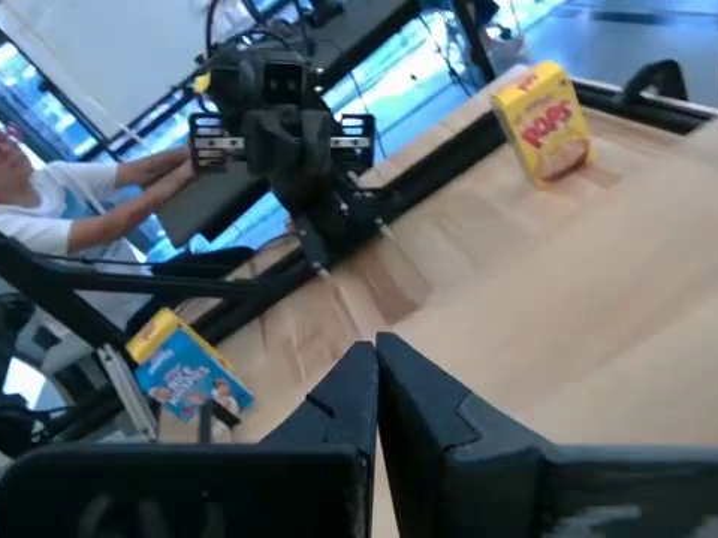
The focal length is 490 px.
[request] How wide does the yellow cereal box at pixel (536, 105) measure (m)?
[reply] 0.082 m
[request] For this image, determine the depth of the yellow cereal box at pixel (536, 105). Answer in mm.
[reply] 520 mm
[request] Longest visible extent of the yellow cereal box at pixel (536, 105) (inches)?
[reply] 4.8 in
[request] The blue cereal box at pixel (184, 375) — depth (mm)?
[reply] 554 mm
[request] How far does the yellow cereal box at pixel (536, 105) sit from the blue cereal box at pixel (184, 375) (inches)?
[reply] 19.3 in
